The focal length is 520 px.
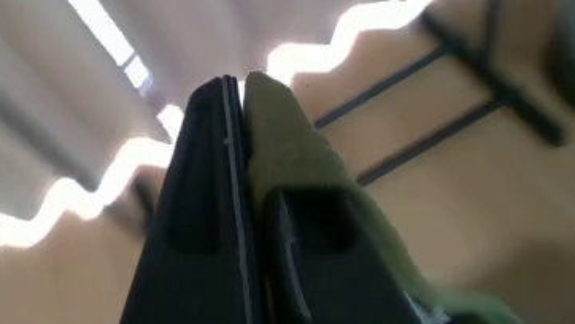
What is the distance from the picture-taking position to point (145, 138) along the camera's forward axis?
1.187 metres

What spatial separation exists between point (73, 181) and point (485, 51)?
94.7 cm

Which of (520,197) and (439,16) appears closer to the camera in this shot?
(520,197)

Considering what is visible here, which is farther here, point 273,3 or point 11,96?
point 273,3

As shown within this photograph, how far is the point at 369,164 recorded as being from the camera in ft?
3.656

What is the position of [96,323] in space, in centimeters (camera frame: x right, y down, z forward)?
(-40.3, 34.0, 107.5)

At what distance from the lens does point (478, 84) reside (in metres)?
1.145

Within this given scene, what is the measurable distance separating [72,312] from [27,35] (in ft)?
1.968

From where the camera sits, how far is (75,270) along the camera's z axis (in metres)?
1.138

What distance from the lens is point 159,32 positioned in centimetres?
98.2

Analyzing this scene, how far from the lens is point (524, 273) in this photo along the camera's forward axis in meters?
0.969

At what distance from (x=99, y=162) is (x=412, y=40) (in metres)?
0.776

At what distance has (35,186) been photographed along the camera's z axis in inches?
45.53

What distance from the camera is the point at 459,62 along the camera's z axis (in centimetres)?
117.4

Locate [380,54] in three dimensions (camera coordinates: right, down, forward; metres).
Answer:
(0.207, -0.248, 1.231)

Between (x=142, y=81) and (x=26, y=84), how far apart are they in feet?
0.749

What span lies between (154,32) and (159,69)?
3.48 inches

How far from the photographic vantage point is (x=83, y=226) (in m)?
1.184

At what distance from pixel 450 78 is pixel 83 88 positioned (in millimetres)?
773

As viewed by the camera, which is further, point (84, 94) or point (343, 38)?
point (343, 38)

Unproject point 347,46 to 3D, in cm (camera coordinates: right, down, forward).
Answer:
(13.5, -27.3, 125.1)
